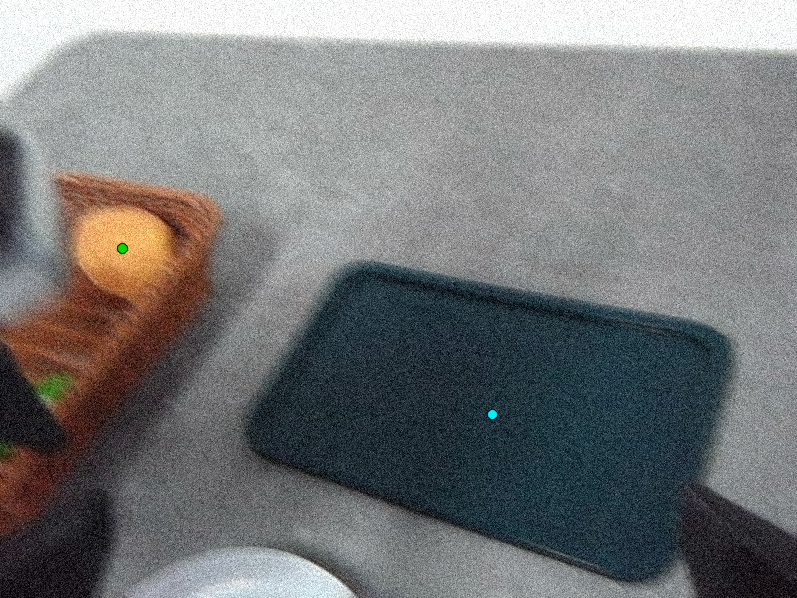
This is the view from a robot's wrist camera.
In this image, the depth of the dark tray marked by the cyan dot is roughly 45.7 centimeters.
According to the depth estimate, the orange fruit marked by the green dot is 54.0 centimeters from the camera.
